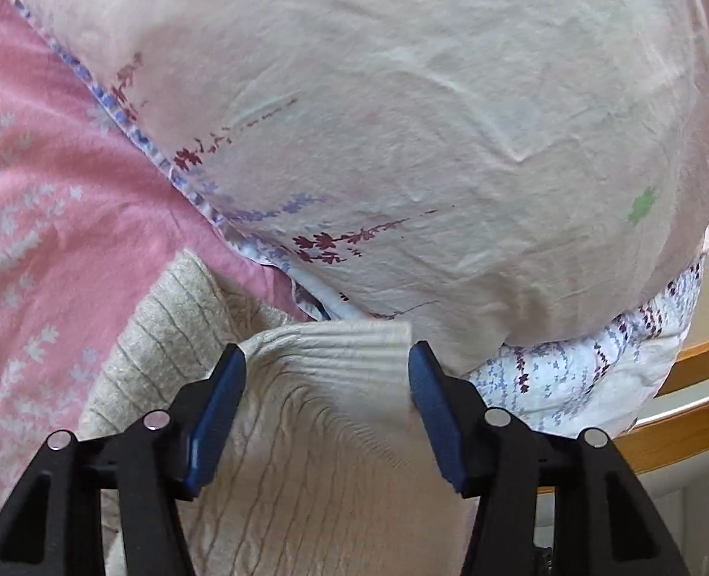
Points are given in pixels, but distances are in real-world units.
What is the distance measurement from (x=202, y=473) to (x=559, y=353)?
32.7 cm

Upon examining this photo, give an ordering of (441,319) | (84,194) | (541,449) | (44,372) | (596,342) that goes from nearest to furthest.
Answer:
(541,449), (44,372), (84,194), (441,319), (596,342)

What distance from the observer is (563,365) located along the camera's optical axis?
0.290 meters

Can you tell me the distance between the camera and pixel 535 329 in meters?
0.222

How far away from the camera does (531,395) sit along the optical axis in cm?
29.6

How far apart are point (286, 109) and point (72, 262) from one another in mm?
102

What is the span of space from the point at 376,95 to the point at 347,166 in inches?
1.06

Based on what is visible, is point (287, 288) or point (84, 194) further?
point (287, 288)

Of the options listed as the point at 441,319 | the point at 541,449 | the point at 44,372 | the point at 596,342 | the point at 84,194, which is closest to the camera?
the point at 541,449

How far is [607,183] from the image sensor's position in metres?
0.112

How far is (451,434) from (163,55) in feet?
0.435

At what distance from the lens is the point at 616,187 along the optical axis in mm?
114

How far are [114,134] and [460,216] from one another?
15.7cm

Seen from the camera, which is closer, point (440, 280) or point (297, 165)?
point (297, 165)

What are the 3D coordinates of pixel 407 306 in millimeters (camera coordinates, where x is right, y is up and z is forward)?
(27, -9, 178)

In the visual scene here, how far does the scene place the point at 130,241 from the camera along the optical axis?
0.132m

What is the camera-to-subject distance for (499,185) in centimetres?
11.1

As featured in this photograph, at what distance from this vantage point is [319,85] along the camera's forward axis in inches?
3.47

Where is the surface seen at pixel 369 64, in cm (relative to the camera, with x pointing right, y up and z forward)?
(0.5, 6.1, 8.3)

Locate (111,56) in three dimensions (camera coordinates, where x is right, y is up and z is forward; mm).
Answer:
(-79, 76, 77)

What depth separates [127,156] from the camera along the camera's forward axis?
130 mm

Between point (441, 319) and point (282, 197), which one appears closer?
point (282, 197)

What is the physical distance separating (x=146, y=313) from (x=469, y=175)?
12.7 cm
